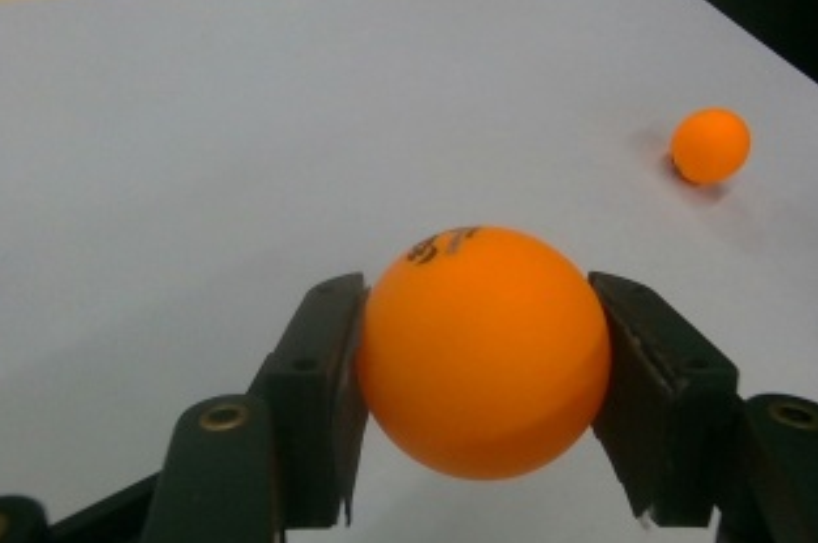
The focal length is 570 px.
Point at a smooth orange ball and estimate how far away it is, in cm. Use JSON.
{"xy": [712, 142], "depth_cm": 29.4}
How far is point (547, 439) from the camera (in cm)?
7.8
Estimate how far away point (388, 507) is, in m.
0.182
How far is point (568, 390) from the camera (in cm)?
7.3
